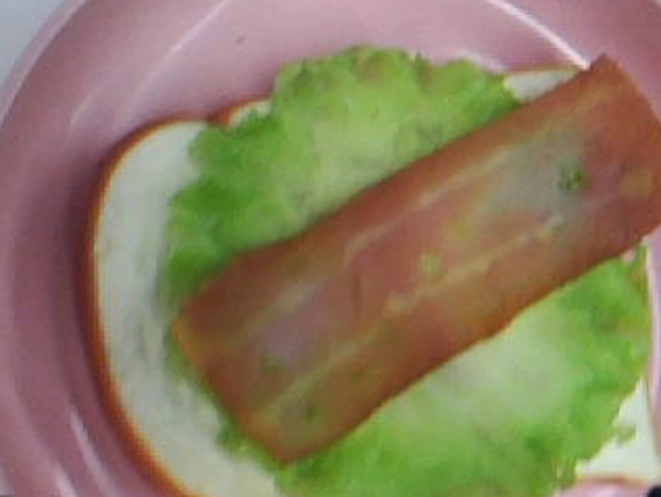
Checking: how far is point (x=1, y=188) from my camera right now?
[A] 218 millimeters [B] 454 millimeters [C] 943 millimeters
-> A
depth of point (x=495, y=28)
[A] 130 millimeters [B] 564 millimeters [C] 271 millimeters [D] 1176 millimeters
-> C
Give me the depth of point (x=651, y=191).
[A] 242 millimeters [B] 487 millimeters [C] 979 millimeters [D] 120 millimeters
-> A
